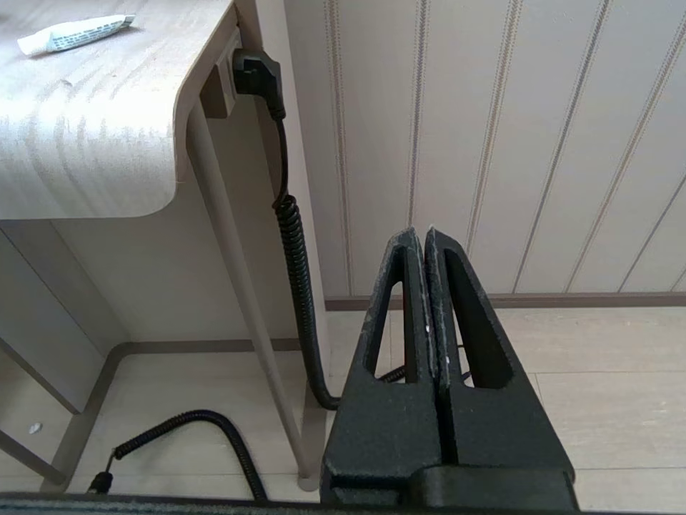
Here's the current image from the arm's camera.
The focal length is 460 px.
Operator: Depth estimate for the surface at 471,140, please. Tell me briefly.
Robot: 30.2 in, roughly.
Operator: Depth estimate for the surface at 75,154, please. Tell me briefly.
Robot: 10.7 in, roughly.
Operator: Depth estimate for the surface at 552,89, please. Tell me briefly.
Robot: 26.9 in, roughly.
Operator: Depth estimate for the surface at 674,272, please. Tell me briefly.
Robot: 38.4 in, roughly.
